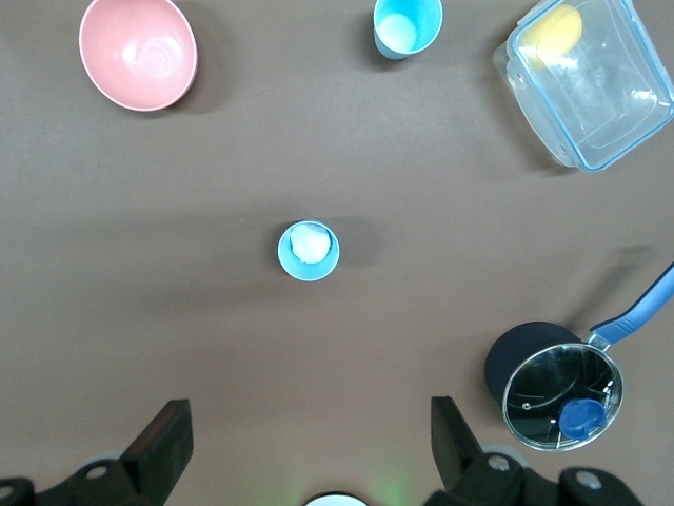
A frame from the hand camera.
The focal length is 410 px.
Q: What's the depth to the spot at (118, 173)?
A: 555 millimeters.
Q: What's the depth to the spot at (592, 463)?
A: 689 millimeters.
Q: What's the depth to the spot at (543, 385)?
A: 616 millimeters.
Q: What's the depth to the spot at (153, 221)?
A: 573 millimeters.
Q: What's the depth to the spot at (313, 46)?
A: 521 millimeters.
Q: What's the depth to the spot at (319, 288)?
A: 603 millimeters.
